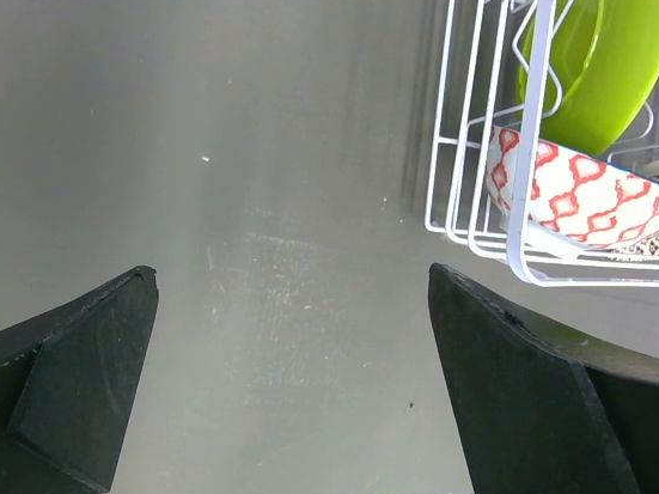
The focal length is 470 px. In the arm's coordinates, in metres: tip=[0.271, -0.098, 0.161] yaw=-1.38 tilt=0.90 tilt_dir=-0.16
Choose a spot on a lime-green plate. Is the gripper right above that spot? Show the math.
Lime-green plate: at (606, 56)
Where the gripper would land: (198, 238)
Offset right in the picture ≈ 0.194 m
Offset up in the picture ≈ 0.097 m
Picture right, in the arm's axes = (cos(yaw), sin(yaw)) = (cos(-1.38), sin(-1.38)) = (0.190, -0.982)
Picture up, in the arm's axes = (-sin(yaw), cos(yaw)) = (0.982, 0.190)
Move = offset right * picture right + offset up * picture up = 0.194 * (0.190, -0.982) + 0.097 * (0.982, 0.190) = (0.132, -0.172) m
Target = tip + move = (0.271, -0.098) + (0.132, -0.172) = (0.403, -0.270) m
Length of the move = sqrt(0.132^2 + (-0.172)^2) = 0.217 m
Lined up (within 0.02 m)? 0.217 >= 0.02, so no
